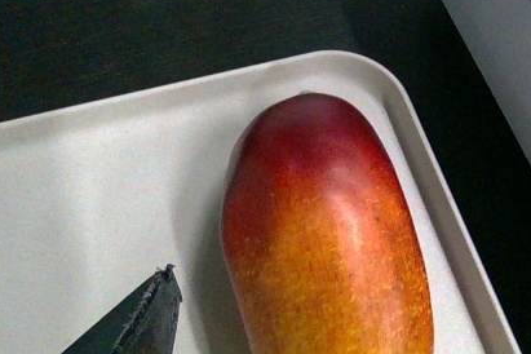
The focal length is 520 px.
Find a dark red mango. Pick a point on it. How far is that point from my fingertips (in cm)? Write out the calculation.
Where the fingertips would meet: at (384, 274), depth ≈ 10.0 cm
Dark red mango: at (327, 277), depth ≈ 13.9 cm
Forward = object depth - fingertip depth = 13.9 - 10.0 = 3.9 cm
Right of the fingertips ≈ -1.2 cm
Down from the fingertips ≈ 1.0 cm
Total distance = √(forward² + right² + down²) = √(3.9² + (-1.2)² + 1.0²) = 4.2 cm
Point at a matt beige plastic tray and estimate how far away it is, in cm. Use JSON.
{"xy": [31, 225], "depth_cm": 20.1}
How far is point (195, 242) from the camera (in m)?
0.199
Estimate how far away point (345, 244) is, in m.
0.142
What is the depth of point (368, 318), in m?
0.137
